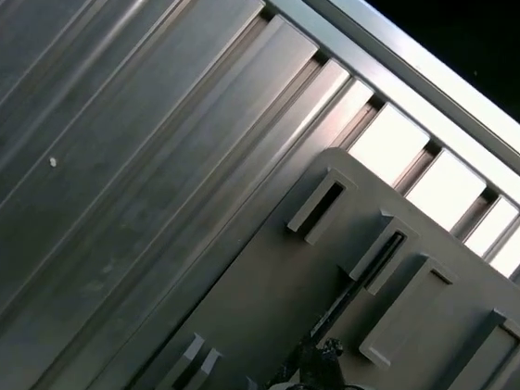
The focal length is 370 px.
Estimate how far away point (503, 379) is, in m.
0.19
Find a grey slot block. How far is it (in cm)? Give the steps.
Position in the image: (401, 320)
Endpoints: (370, 359), (441, 265)
Apparent span = sqrt((441 - 370)^2 + (359 - 265)^2) = 118 px
True span: about 6.1 cm
Depth = focal length * true span / apparent span = 370 * 6.1 / 118 = 19.1 cm
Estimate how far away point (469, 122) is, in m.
0.20
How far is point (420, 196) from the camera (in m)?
0.20
